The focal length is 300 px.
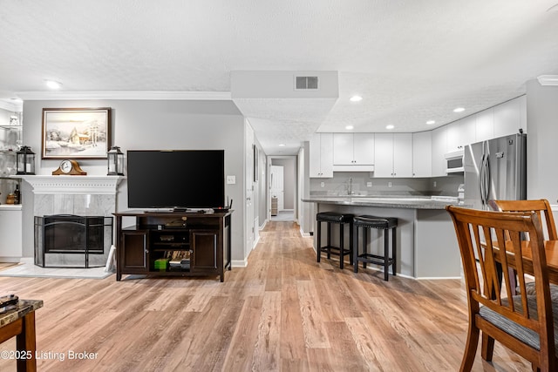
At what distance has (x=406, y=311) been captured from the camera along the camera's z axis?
259cm

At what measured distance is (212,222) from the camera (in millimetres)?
3566

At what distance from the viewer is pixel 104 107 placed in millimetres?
3980

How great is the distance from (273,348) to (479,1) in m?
2.71

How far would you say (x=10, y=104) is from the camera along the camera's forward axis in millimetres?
4512

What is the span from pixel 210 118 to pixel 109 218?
189 centimetres

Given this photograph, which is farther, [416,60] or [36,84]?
[36,84]

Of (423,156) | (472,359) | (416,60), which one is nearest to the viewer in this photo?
(472,359)

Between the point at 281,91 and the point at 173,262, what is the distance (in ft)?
7.53

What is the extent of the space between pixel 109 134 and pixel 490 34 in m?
4.31

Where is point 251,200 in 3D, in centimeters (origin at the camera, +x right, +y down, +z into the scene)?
(-45, 24, 489)

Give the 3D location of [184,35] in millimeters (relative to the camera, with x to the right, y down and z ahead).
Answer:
(-781, -1245, 2449)

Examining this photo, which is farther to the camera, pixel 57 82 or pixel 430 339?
pixel 57 82

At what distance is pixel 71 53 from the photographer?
2.81 meters

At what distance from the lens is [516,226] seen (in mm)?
1142

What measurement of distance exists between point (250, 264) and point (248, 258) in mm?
316

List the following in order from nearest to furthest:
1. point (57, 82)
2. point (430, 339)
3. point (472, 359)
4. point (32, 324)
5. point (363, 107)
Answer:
1. point (32, 324)
2. point (472, 359)
3. point (430, 339)
4. point (57, 82)
5. point (363, 107)

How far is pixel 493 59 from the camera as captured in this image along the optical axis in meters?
2.89

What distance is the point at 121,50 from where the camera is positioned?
273 centimetres

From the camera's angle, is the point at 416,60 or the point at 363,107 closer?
the point at 416,60

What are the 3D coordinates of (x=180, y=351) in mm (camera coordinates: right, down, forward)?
(-647, 1093, 1957)

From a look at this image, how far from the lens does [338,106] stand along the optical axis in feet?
14.5

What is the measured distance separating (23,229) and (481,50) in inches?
227
